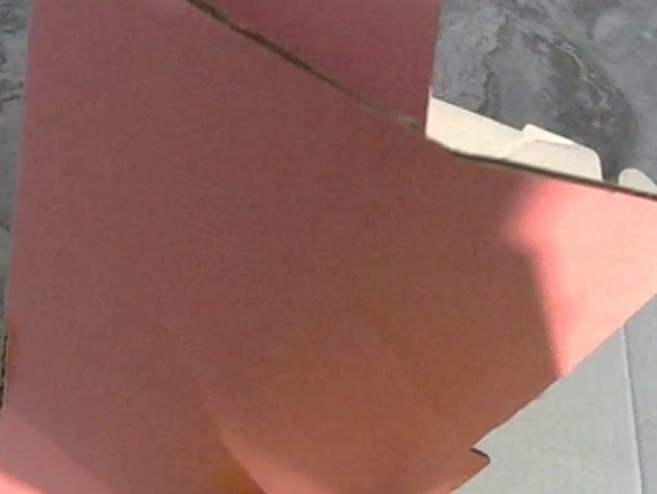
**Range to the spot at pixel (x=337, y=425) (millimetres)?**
~83 millimetres

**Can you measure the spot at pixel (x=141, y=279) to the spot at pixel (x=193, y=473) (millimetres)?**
~29 millimetres

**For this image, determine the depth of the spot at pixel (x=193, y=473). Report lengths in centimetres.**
~8.8 centimetres

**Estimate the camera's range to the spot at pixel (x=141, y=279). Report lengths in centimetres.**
~7.1 centimetres

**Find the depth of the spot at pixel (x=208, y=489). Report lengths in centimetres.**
~9.0 centimetres

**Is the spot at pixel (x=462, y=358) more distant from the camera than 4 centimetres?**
yes

